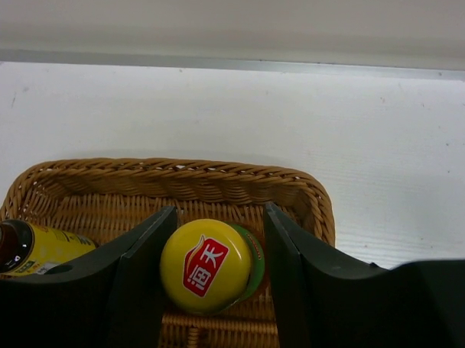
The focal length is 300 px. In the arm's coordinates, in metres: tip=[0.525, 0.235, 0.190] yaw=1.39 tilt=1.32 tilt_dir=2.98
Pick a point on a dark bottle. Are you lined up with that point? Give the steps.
Dark bottle: pixel (19, 249)
Spot straight below the gripper: (240, 262)
Offset right in the picture ≈ -0.141 m
Offset up in the picture ≈ -0.005 m (measured in the arm's xy plane; from this camera angle, the point appears above the landing spot)
Picture right, in the arm's axes = (cos(yaw), sin(yaw)) = (cos(1.39), sin(1.39)) = (0.180, 0.984)
Picture up, in the arm's axes = (-sin(yaw), cos(yaw)) = (-0.984, 0.180)
Move = offset right * picture right + offset up * picture up = -0.141 * (0.180, 0.984) + (-0.005) * (-0.984, 0.180) = (-0.020, -0.140) m
Target = tip + move = (0.525, 0.235) + (-0.020, -0.140) = (0.505, 0.095) m
Length of the move = sqrt((-0.020)^2 + (-0.140)^2) = 0.141 m
Lined up (within 0.02 m)? 0.141 >= 0.02, so no
